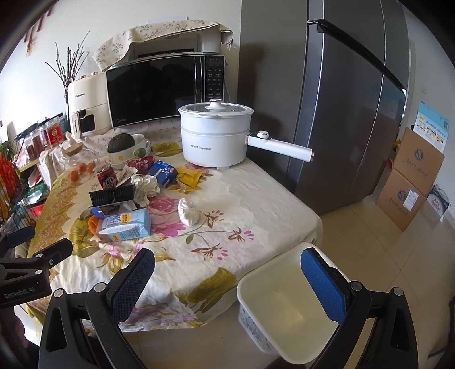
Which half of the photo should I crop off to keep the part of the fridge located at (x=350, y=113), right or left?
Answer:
left
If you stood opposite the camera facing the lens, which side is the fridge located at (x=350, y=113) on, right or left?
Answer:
left
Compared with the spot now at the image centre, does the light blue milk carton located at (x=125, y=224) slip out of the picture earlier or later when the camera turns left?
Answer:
later
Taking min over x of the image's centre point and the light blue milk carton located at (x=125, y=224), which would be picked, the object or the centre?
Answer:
the object
